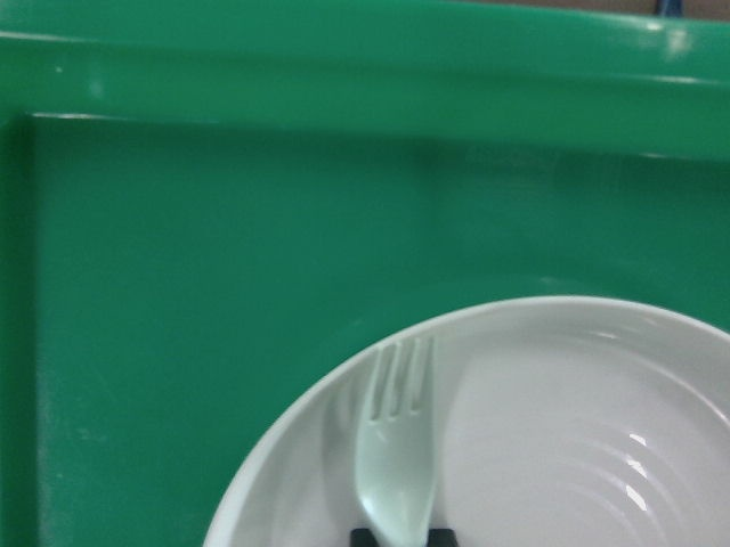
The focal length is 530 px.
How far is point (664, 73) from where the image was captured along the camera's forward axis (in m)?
0.113

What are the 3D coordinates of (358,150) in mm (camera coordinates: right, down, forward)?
(-2, -34, 144)

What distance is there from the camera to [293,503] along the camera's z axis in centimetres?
14.7

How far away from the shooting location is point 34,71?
12.4 centimetres

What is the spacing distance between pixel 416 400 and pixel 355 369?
0.74 inches

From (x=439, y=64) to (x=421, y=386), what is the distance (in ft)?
0.263

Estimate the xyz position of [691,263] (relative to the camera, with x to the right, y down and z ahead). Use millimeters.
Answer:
(91, -3, 148)

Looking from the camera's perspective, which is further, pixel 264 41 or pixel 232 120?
pixel 232 120

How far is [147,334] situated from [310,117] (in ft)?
0.247

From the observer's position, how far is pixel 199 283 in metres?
0.148

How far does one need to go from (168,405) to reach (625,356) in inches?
5.04

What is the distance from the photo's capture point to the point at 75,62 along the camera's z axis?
0.119 m

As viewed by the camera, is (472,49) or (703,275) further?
(703,275)

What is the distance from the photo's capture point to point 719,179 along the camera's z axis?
0.145 m

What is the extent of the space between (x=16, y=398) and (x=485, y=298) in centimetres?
13.6

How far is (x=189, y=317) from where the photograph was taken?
5.86 inches

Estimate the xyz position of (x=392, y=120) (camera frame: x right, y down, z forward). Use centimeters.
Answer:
(0.7, -4.1, 13.8)

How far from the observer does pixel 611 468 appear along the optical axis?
14.7cm

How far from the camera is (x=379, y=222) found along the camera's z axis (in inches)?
5.76

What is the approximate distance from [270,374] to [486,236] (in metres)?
0.072

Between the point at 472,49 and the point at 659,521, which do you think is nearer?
the point at 472,49
